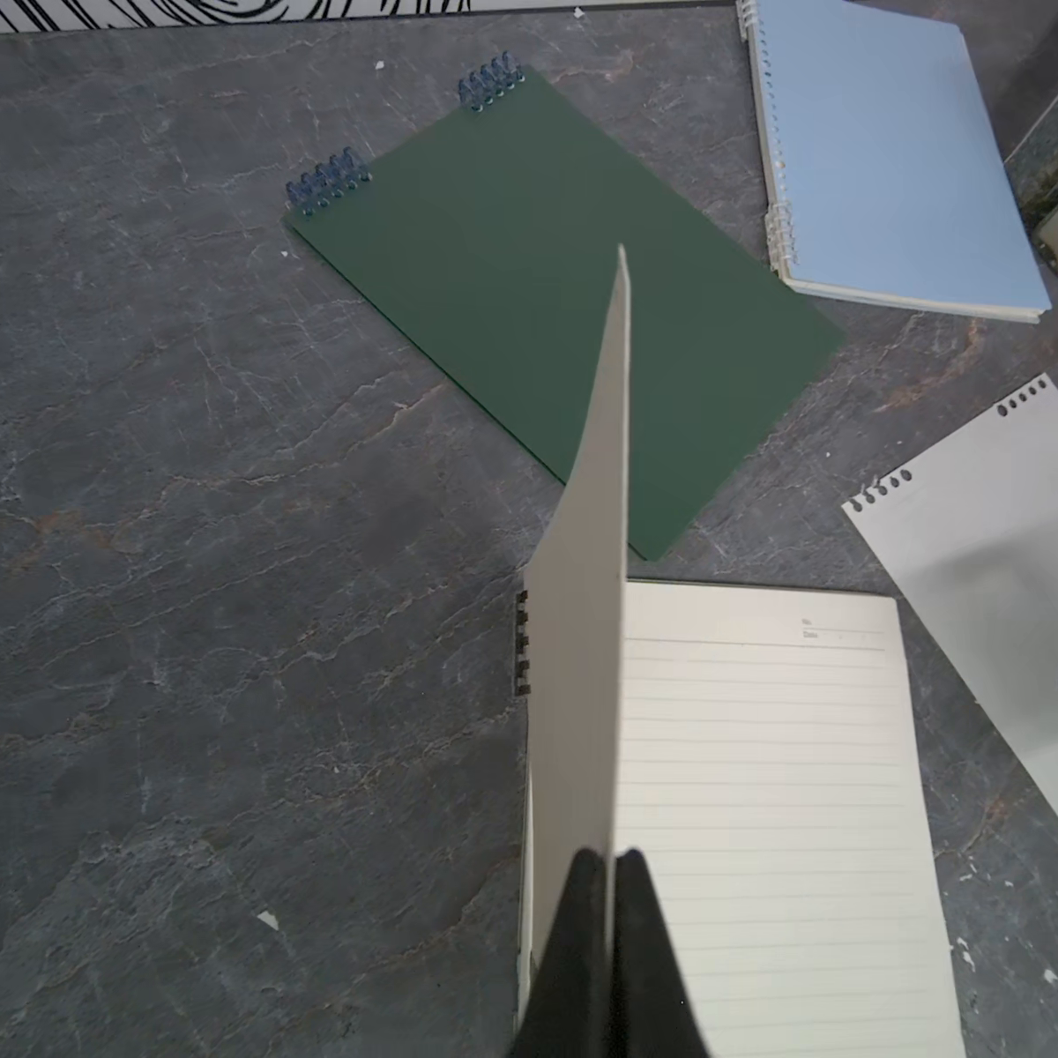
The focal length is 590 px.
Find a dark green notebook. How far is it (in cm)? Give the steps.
Location: (478, 236)
Edges: (413, 138), (749, 452)
Size in pixels = sqrt((749 - 413)^2 + (452 - 138)^2) = 460 px
Actual size ≈ 26.3 cm
Depth = focal length * actual size / size in pixels = 590 * 26.3 / 460 = 33.7 cm
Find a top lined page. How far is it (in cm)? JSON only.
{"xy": [771, 813], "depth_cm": 26.1}
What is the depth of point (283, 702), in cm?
24.4
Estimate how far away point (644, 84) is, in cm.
40.4
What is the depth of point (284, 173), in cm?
33.1
